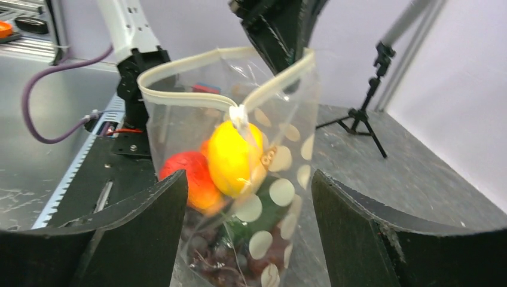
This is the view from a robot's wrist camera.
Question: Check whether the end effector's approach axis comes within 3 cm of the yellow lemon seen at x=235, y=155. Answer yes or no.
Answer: no

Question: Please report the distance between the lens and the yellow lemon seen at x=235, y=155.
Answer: about 24.8 cm

